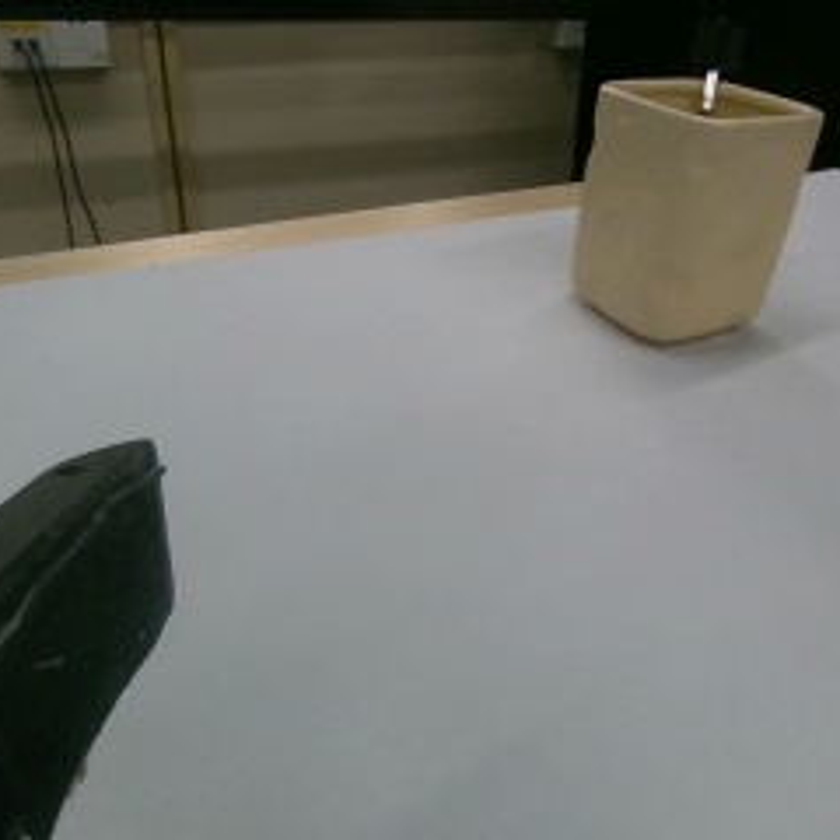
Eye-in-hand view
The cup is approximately 10 cm in width.
